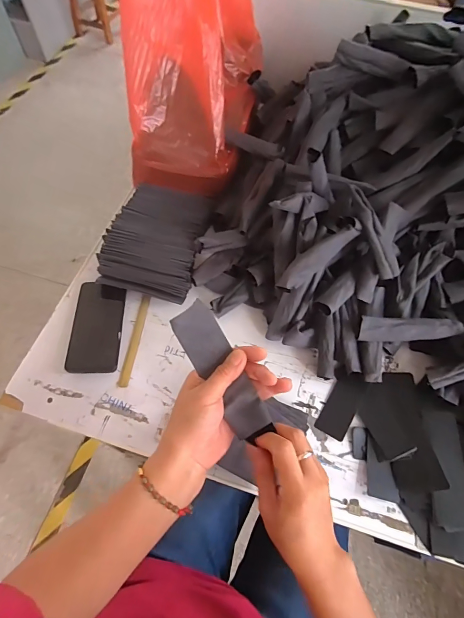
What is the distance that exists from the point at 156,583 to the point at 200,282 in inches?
16.48

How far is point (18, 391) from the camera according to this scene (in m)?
0.528

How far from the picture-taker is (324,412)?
542 mm

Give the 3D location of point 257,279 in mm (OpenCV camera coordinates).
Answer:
(43, -48, 587)

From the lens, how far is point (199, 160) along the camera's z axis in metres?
0.638

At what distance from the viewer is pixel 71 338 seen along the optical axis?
56.6 centimetres

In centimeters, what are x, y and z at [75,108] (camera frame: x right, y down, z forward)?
(-94.1, -120.3, 209.8)

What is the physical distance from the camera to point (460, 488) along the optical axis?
0.470 meters

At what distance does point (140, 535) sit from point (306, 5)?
39.91 inches

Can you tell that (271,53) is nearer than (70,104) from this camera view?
Yes

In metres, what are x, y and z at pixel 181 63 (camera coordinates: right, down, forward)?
(-0.083, -0.404, 0.577)

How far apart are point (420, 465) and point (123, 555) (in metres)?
0.405

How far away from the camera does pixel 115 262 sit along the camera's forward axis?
0.610 m

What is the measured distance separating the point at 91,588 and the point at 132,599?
0.350 feet

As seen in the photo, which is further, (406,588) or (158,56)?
(406,588)

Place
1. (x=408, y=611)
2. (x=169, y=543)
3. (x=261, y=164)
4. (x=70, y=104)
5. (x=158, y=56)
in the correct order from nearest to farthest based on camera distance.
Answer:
(x=169, y=543), (x=158, y=56), (x=261, y=164), (x=408, y=611), (x=70, y=104)

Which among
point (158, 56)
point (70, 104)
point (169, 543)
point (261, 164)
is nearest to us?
point (169, 543)

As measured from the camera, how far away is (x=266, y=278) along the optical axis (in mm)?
592

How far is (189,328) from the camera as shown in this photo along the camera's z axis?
361 mm

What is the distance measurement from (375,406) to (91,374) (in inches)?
17.52

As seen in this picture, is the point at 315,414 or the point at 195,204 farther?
the point at 195,204

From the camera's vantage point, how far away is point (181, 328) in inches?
14.14

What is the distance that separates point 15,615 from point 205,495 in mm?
289
